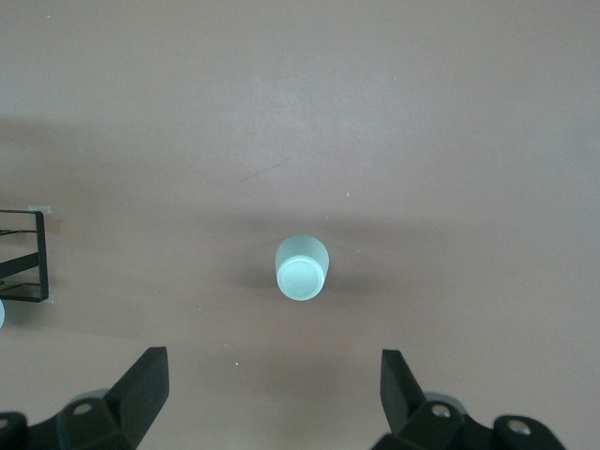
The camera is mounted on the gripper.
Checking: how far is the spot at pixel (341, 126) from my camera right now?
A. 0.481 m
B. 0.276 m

A. 0.481 m

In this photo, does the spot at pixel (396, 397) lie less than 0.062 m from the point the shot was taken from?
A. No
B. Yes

A. No

